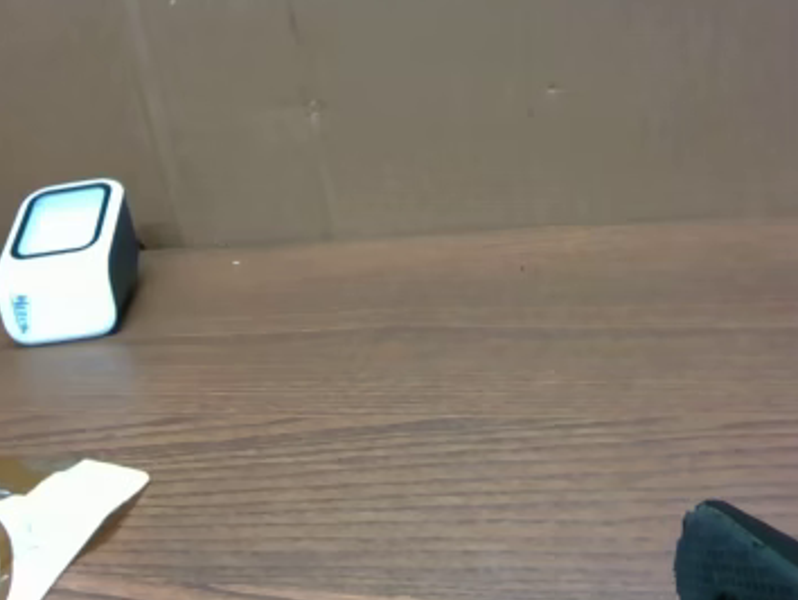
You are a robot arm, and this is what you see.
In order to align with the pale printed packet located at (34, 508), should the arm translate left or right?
left

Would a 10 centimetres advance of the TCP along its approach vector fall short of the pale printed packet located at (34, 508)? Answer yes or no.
Yes.

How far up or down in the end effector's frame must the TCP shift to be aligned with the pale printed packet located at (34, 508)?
20.8 centimetres down.

